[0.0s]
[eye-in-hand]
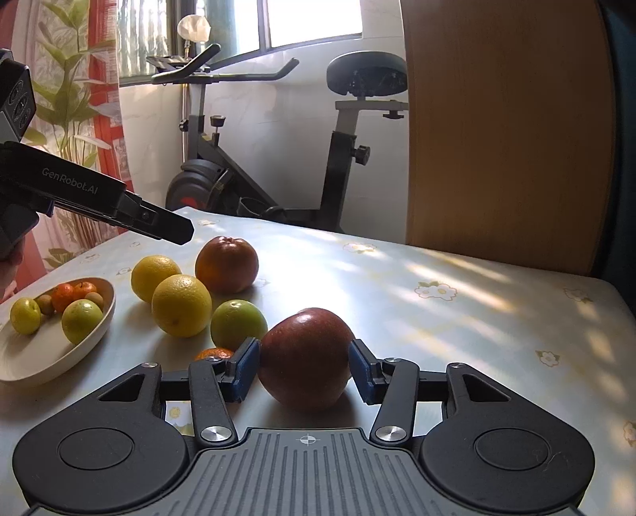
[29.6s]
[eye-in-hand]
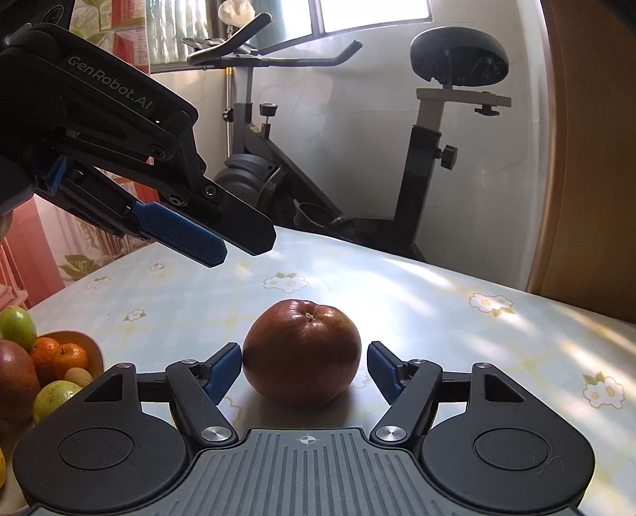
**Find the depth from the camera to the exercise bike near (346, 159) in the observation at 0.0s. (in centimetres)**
75.0 cm

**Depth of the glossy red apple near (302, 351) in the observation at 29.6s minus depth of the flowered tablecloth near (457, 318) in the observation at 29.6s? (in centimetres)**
-8.1 cm

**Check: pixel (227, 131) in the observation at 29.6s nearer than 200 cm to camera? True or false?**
true

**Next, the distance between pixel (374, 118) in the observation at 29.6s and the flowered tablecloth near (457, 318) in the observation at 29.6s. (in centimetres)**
88.1 cm

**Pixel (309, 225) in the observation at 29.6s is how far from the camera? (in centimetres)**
59.1 cm

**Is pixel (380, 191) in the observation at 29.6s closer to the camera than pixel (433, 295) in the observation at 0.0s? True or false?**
false

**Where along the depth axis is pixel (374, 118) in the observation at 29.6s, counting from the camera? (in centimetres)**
88.2 cm

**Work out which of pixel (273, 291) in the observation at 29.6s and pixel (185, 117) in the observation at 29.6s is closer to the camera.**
pixel (185, 117) in the observation at 29.6s

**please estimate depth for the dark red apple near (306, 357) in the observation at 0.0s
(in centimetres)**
13.4 cm

